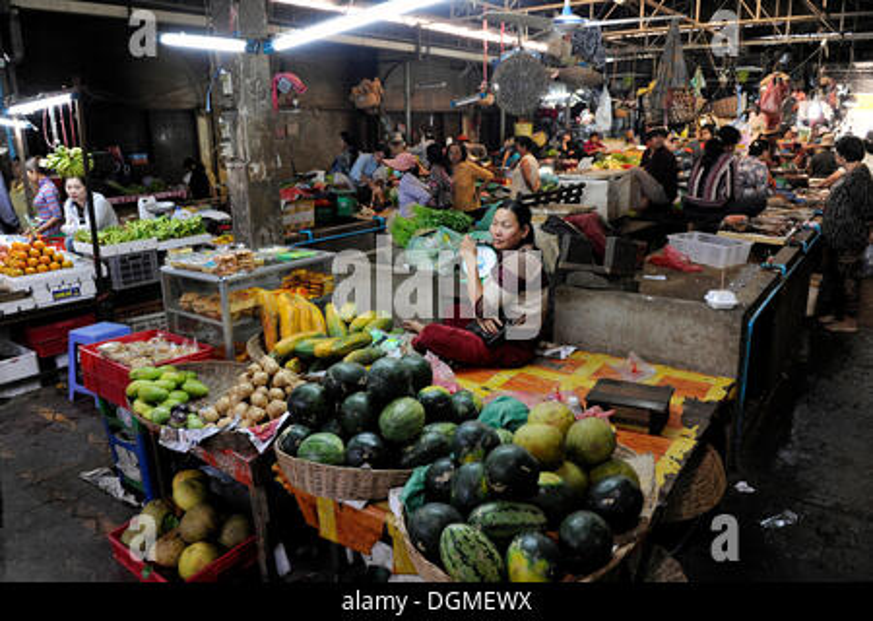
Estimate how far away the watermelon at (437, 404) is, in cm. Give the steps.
Opposite edges: (435, 385), (435, 422)
Actual span ≈ 14.0 cm
Span in the image = 422 - 385 = 37 px
Focal length ≈ 620 px
Depth = focal length × actual span / span in the image = 620 × 14.0 / 37 = 234.6 cm
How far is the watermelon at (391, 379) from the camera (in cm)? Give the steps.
Opposite edges: (383, 357), (383, 406)
Actual span ≈ 18.2 cm
Span in the image = 406 - 357 = 49 px
Depth = focal length × actual span / span in the image = 620 × 18.2 / 49 = 230.3 cm
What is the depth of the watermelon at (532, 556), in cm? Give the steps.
Opposite edges: (505, 556), (559, 556)
Actual span ≈ 14.2 cm
Span in the image = 559 - 505 = 54 px
Depth = focal length × actual span / span in the image = 620 × 14.2 / 54 = 163.0 cm
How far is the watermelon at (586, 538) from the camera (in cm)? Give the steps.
Opposite edges: (585, 509), (585, 575)
Actual span ≈ 17.4 cm
Span in the image = 575 - 509 = 66 px
Depth = focal length × actual span / span in the image = 620 × 17.4 / 66 = 163.5 cm
